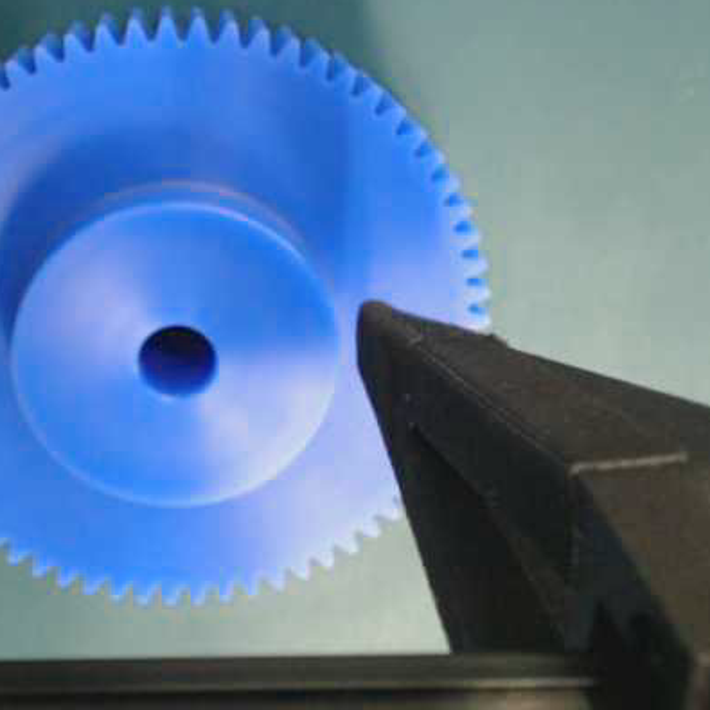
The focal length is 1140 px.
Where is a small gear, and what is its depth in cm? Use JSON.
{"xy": [175, 333], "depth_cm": 18.8}
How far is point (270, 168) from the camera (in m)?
0.179
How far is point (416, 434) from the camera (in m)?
0.144
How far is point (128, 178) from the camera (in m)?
0.179
